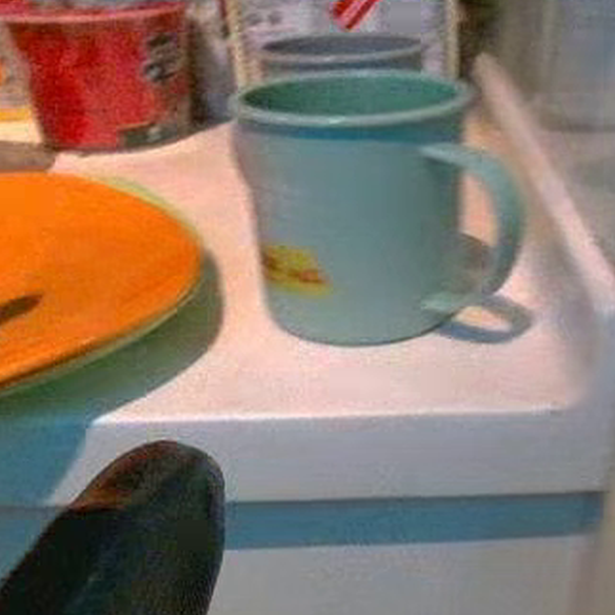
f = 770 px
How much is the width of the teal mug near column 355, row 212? Approximately 3.5 inches.
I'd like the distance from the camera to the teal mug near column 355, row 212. Approximately 9.8 inches.
